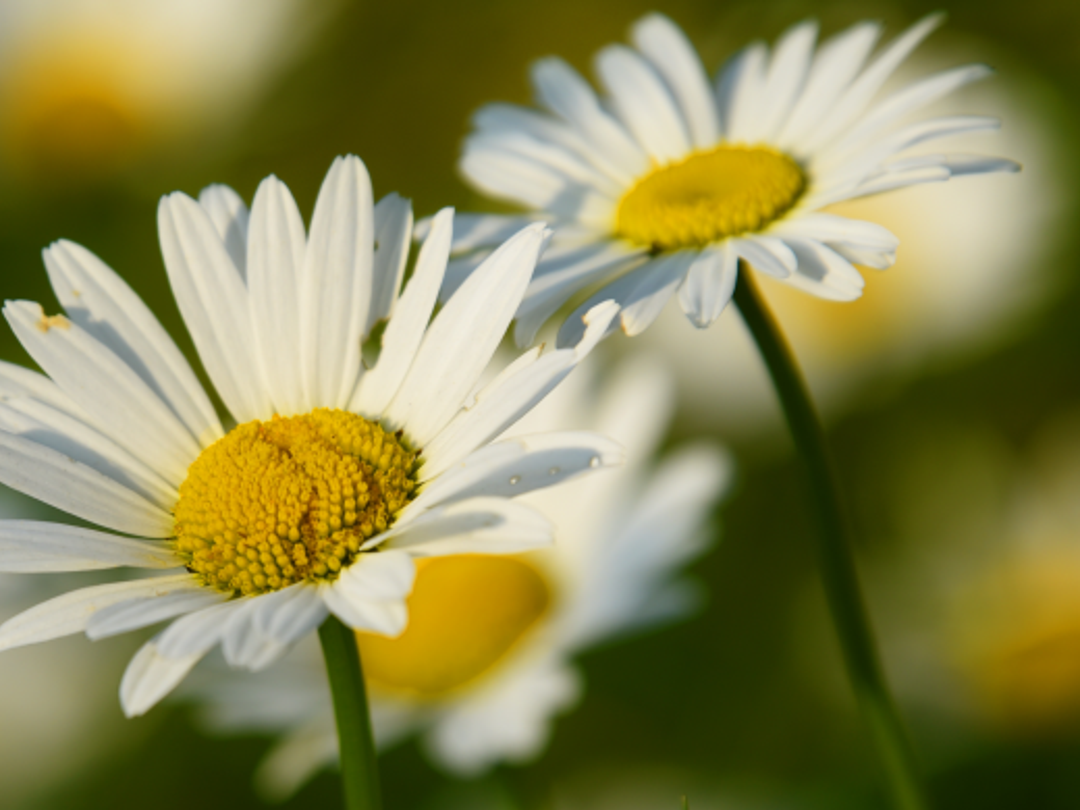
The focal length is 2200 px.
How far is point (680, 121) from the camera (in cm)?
16.1
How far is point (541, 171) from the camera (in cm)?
15.8
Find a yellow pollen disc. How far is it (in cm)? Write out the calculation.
Position in the image: (289, 499)
Edge pixels: (177, 547), (412, 451)
Apparent size = √((412 - 177)² + (547 - 451)²) = 254 px
Actual size ≈ 1.6 cm
Distance = focal length · actual size / apparent size = 2200 · 1.6 / 254 = 13.9 cm
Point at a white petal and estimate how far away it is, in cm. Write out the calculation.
Position in the image: (337, 283)
Edge pixels: (327, 406), (347, 156)
Apparent size = √((347 - 327)² + (406 - 156)²) = 251 px
Actual size ≈ 1.6 cm
Distance = focal length · actual size / apparent size = 2200 · 1.6 / 251 = 14.0 cm
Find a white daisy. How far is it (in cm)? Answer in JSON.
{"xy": [285, 445], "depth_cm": 14.5}
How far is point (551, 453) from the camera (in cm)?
13.1
